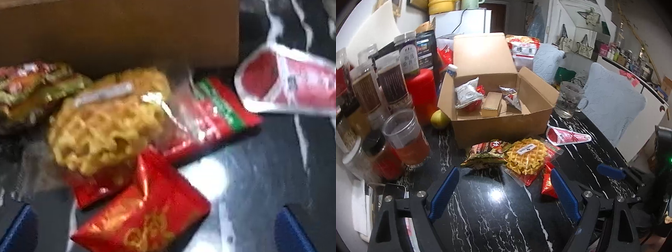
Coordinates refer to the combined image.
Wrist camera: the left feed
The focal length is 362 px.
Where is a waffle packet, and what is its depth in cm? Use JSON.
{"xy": [104, 130], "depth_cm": 21.5}
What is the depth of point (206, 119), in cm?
24.9
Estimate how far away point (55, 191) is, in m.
0.239
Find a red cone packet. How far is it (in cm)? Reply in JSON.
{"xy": [329, 90], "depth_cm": 24.9}
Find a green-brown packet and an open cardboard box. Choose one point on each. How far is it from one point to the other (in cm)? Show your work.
Green-brown packet: pixel (20, 95), depth ~ 23.0 cm
Open cardboard box: pixel (104, 28), depth ~ 26.4 cm
Offset in the image plane ~ 7.2 cm
Depth offset = 26.4 - 23.0 = 3.4 cm
Straight-line distance = sqrt(offset in the image plane**2 + depth offset**2) = sqrt(7.2**2 + 3.4**2) = 8.0 cm
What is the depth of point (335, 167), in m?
0.218
